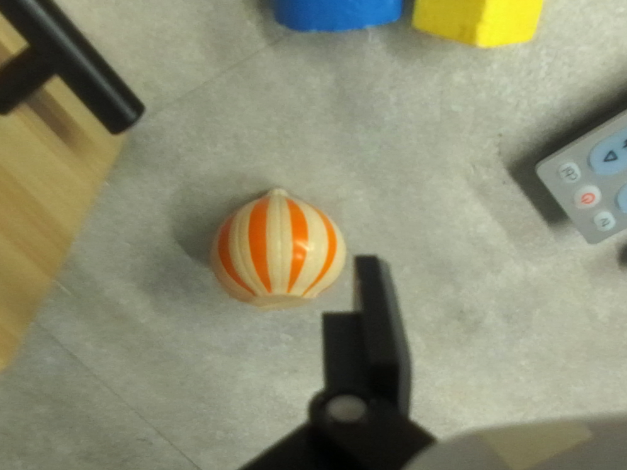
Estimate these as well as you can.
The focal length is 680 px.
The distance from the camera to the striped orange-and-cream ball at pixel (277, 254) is 256 millimeters.
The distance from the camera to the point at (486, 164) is 283 millimeters.
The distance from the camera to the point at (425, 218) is 299 millimeters.
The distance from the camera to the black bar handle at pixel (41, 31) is 175 millimeters.
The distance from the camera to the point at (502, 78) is 261 millimeters.
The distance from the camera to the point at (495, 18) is 211 millimeters.
